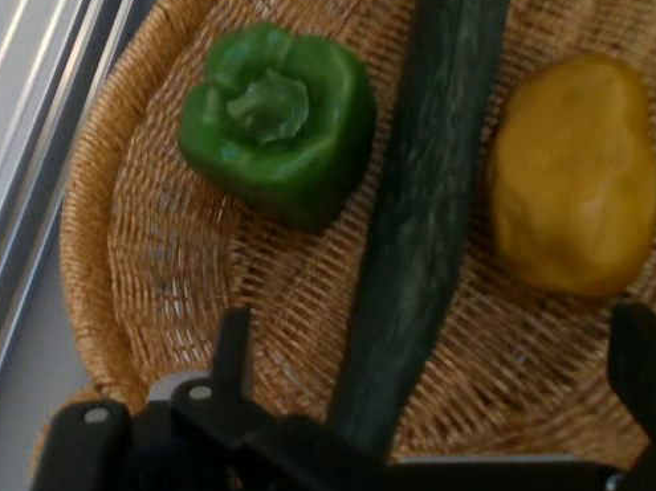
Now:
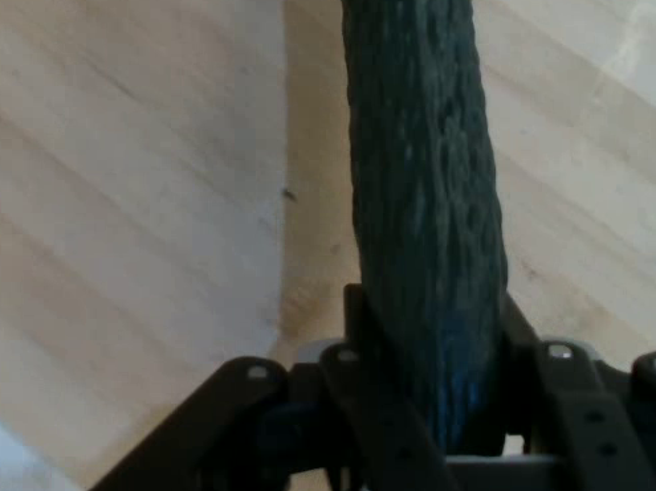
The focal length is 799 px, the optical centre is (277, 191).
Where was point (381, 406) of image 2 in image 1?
on the gripper
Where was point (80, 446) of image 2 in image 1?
out of view
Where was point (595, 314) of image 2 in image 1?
out of view
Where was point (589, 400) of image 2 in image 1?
on the gripper
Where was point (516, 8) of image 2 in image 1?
out of view
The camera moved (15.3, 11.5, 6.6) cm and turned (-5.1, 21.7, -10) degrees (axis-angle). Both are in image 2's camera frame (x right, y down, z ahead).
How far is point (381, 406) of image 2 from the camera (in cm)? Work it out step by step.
Match in image 1: it moves with the camera, so can't triangulate
Depth by eye ≈ 11.7 cm
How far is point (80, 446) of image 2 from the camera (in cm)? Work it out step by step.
Match in image 1: out of view, so can't triangulate
Depth by eye ≈ 23.4 cm
